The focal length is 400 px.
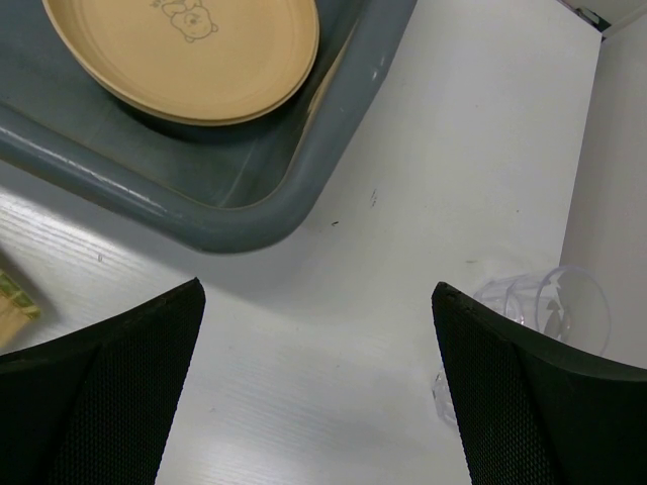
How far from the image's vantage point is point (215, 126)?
32.4 cm

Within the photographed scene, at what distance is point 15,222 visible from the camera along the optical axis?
10.85 inches

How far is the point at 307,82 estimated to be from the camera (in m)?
0.334

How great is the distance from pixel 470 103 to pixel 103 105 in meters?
0.355

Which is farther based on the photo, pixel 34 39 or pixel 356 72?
pixel 34 39

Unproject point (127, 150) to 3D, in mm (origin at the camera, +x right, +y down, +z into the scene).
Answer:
(-156, -68, 301)

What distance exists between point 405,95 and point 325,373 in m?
0.282

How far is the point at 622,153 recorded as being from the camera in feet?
1.549

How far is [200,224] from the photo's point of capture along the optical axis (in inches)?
6.99

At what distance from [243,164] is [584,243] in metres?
0.394

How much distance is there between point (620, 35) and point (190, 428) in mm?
699

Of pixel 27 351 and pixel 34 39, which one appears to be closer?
pixel 27 351

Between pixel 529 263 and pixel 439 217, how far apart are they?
12.0 centimetres

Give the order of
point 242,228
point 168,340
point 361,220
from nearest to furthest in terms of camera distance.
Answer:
point 168,340
point 242,228
point 361,220

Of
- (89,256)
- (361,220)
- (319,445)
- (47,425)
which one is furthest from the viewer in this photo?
(361,220)

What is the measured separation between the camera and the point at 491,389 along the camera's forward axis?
0.093 meters

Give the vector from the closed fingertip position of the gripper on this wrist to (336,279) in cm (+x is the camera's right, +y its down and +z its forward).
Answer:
(0.9, 1.6, 20.0)

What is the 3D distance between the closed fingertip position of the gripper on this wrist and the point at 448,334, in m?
0.050

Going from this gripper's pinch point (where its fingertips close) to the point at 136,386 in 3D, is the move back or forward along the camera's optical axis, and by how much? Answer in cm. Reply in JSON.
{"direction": "back", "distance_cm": 5.0}

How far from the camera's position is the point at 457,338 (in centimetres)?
11.8

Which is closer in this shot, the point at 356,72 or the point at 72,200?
the point at 356,72

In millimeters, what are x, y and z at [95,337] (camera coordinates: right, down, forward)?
(-55, 23, 91)

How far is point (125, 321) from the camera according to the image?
10.1 cm

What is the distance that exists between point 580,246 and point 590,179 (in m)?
0.088

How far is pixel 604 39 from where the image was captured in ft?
1.807

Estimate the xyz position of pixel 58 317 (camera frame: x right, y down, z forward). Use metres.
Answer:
(-0.193, 0.055, 0.276)

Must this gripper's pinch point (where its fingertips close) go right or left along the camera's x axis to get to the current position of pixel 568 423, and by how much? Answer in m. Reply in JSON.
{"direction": "right", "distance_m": 0.043}
